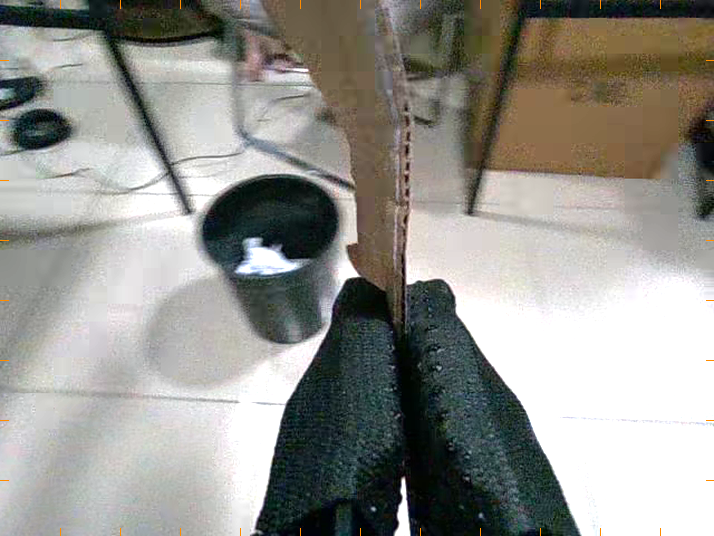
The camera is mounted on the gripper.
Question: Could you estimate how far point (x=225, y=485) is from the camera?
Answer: 29.5 inches

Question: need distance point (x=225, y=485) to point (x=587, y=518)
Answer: 22.9 inches

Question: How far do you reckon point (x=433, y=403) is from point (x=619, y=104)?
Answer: 45.6 inches

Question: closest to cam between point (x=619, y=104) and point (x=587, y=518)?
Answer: Point (x=587, y=518)

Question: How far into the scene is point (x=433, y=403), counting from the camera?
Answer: 2.4 inches

